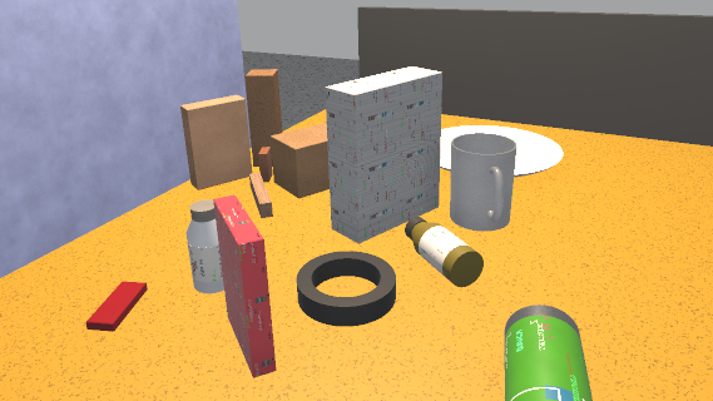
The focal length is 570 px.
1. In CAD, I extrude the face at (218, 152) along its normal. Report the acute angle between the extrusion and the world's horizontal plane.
0°.
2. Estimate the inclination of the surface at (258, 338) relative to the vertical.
0°.
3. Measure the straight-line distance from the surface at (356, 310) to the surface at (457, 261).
12.8 cm.
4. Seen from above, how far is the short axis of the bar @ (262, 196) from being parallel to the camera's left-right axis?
17°.
